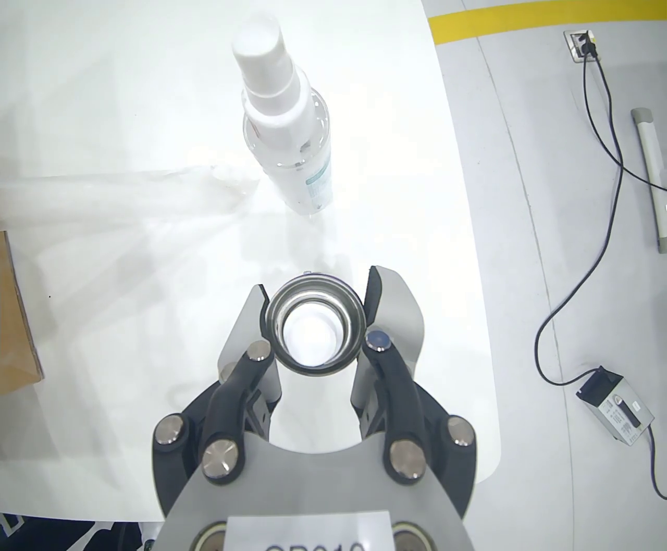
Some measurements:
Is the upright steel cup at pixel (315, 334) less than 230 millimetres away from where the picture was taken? Yes.
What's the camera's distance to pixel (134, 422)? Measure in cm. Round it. 22 centimetres.
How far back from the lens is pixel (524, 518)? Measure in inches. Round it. 32 inches.
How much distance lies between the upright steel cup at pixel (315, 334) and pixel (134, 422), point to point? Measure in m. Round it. 0.24 metres.
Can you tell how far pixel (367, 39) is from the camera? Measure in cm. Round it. 20 centimetres.
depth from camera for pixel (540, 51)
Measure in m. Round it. 0.76 metres.
